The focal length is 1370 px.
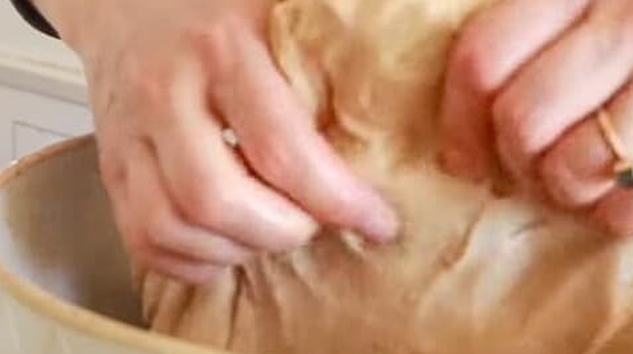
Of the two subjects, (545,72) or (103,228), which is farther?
(103,228)

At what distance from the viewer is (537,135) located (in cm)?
36

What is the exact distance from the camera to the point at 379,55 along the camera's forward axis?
387mm

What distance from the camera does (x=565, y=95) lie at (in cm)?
35

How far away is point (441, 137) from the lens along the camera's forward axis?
390mm

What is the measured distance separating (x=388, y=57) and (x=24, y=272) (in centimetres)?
16

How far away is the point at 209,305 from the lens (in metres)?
0.43

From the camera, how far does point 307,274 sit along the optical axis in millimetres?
426

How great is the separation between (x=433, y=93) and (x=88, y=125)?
1066 millimetres

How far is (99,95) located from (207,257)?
0.08 metres

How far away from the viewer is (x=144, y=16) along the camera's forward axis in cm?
42

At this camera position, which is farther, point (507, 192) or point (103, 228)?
point (103, 228)

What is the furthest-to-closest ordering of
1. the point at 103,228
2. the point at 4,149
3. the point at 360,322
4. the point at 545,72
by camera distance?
the point at 4,149 > the point at 103,228 > the point at 360,322 > the point at 545,72

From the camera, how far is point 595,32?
35cm

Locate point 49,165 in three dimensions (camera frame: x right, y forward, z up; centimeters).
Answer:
(-10, 49, 0)

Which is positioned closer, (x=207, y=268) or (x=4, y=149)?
(x=207, y=268)

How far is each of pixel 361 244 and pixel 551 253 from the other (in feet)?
0.19

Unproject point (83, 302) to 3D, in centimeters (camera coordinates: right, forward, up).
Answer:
(-9, 50, -5)

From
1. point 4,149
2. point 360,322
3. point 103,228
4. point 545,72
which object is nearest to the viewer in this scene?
point 545,72

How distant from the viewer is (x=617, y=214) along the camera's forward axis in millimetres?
375

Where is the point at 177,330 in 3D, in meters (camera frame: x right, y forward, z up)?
(-0.04, 0.44, -0.05)

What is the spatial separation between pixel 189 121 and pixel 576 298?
0.13 m

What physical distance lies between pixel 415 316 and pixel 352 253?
0.09 ft
